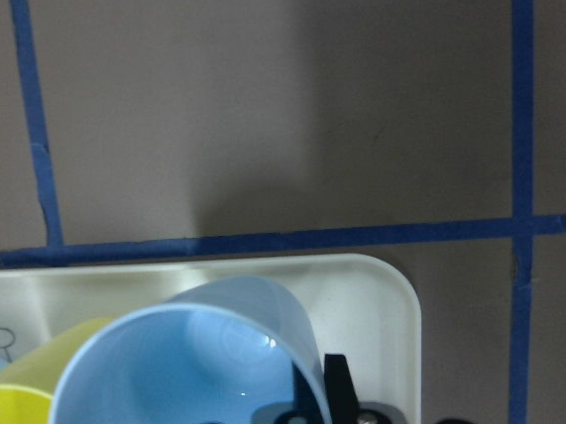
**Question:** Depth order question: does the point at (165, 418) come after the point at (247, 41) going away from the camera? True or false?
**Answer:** False

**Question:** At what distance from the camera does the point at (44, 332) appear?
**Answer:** About 9.7 inches

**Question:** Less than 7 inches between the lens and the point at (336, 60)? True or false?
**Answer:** False

